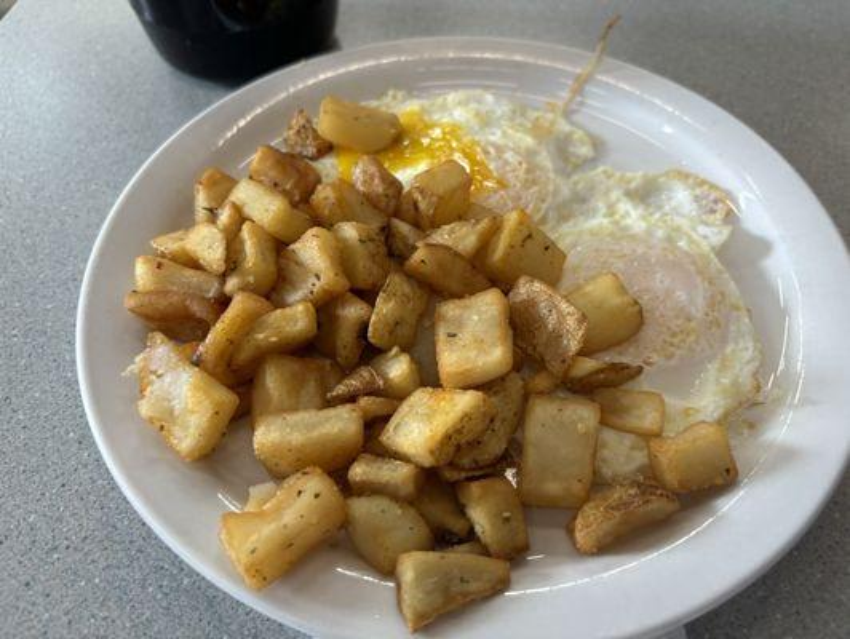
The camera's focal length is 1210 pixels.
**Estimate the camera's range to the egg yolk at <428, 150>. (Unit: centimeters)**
49 cm

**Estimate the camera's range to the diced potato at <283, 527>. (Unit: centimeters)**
35 cm

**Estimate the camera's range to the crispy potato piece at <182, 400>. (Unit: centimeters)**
38 cm

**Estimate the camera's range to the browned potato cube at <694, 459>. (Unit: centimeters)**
38 cm

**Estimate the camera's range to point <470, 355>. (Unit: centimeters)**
39 cm

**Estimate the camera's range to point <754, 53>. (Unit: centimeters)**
57 cm

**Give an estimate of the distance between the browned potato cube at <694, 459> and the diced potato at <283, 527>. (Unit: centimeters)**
13 cm

